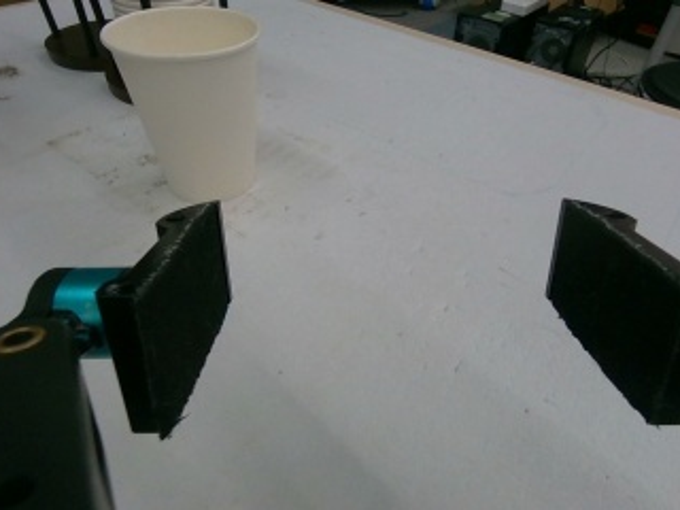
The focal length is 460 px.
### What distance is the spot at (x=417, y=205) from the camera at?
27.9 cm.

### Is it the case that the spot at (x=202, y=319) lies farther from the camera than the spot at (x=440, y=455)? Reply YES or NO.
NO.

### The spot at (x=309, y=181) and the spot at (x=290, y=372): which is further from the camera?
The spot at (x=309, y=181).

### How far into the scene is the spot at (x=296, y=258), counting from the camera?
24.3 cm.

